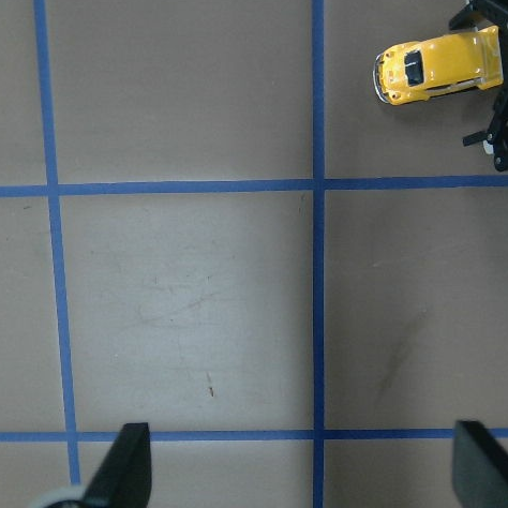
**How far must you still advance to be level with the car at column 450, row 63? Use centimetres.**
Approximately 25.1 centimetres.

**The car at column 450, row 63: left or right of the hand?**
Confirmed: right.

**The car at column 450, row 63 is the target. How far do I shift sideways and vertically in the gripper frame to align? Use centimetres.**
Go 13.3 centimetres to the right and 18.2 centimetres up.

